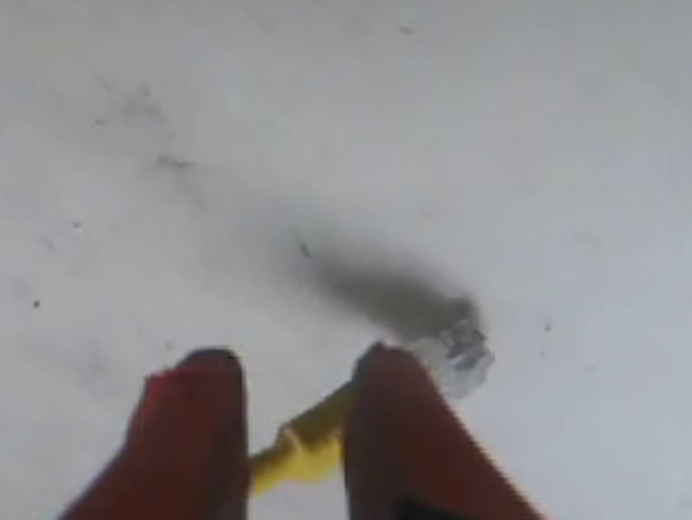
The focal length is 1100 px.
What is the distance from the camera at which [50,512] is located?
22.0cm

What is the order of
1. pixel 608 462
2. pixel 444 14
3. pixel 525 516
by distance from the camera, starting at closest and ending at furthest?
pixel 525 516 → pixel 444 14 → pixel 608 462

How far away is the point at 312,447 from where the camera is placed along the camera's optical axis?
166 mm

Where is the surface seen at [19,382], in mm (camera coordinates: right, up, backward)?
(-62, -23, -211)

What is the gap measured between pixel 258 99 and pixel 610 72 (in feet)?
0.19

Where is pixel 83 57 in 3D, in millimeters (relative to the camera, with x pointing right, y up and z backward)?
(-46, 35, -187)

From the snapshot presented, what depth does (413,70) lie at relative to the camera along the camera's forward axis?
179 millimetres

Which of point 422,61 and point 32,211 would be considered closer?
point 422,61

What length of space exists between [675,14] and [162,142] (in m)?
0.09

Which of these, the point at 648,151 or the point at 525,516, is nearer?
the point at 525,516

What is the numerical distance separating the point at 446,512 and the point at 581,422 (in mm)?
114

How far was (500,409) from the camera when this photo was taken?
196 millimetres

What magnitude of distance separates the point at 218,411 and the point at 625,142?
0.10m

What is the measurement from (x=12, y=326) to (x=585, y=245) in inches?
4.16

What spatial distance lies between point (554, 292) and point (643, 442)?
0.098 ft

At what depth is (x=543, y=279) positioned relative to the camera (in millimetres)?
187

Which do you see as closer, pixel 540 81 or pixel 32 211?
pixel 540 81

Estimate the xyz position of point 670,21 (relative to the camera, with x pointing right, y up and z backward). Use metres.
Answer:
(0.050, 0.037, -0.170)

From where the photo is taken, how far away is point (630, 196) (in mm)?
180

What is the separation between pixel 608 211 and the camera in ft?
0.59

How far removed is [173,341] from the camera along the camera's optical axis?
0.665ft

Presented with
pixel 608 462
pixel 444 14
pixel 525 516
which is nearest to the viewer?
pixel 525 516

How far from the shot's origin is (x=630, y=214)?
0.18 meters
